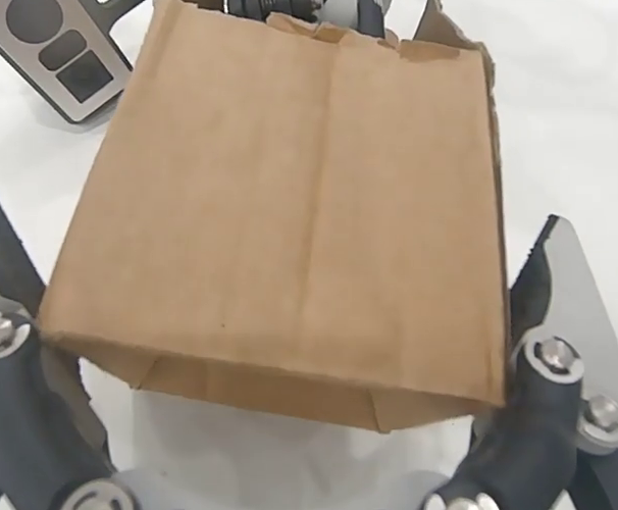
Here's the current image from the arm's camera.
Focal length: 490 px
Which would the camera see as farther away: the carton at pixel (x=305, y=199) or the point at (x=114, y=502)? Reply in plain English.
Of the pair the carton at pixel (x=305, y=199) and the point at (x=114, y=502), the one farther out is the carton at pixel (x=305, y=199).
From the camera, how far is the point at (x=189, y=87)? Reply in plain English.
The range from the camera to the point at (x=189, y=87) is 10.1 centimeters.
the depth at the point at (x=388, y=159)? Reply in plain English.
Measured from the camera, the point at (x=388, y=159) is 10.1 centimeters away.
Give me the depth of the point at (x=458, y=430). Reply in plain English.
The photo places the point at (x=458, y=430) at a depth of 16.1 centimeters.
